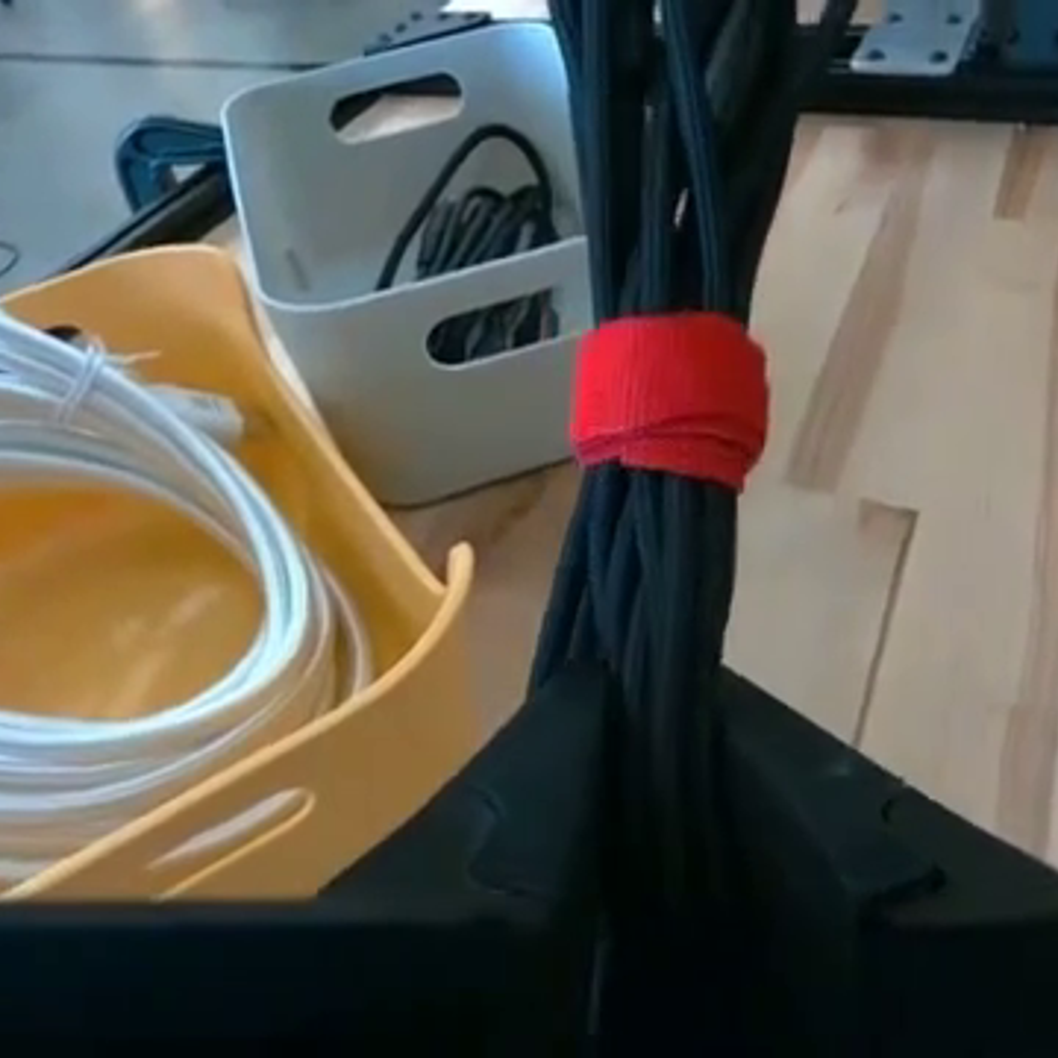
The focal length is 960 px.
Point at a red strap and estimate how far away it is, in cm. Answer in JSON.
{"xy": [674, 395], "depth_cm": 9.1}
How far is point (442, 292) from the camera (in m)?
0.26
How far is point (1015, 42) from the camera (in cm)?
44.8
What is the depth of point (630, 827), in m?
0.09
